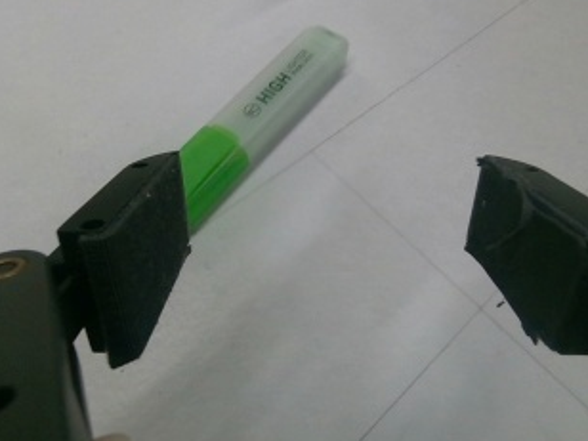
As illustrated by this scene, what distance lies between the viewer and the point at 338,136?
0.602 feet

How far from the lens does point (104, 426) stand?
0.127 meters

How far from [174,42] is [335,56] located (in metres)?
0.082

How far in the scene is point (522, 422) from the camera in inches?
5.12

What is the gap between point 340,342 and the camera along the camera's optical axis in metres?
0.141

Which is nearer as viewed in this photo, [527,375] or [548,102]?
[527,375]

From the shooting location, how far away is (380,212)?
0.543 ft

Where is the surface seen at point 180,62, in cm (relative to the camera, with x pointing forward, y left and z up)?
(20.3, 5.5, 7.7)

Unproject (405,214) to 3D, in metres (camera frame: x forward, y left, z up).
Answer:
(0.165, -0.045, 0.002)

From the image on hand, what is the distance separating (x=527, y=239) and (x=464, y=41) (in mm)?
166

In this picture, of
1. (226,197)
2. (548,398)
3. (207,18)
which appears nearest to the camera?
(548,398)

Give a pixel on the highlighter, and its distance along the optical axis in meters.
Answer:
(266, 113), 0.173 meters

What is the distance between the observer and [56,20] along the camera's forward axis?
21.4 centimetres

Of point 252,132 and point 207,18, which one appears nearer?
point 252,132

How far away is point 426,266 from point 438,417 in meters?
0.052

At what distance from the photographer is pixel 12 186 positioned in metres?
0.166

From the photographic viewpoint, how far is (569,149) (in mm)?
182

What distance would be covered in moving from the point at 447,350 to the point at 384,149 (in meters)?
0.086
